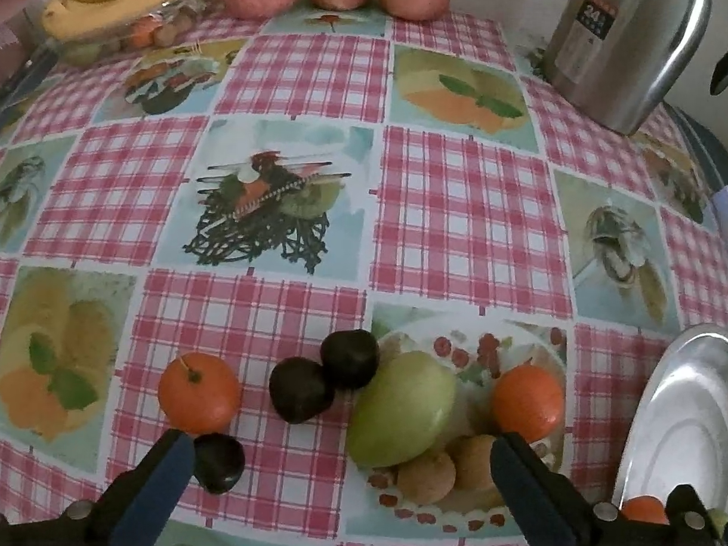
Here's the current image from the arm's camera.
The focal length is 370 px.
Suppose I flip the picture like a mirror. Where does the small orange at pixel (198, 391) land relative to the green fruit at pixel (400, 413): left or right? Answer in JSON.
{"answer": "right"}
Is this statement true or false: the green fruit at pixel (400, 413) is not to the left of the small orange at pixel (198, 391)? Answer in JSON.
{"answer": "true"}
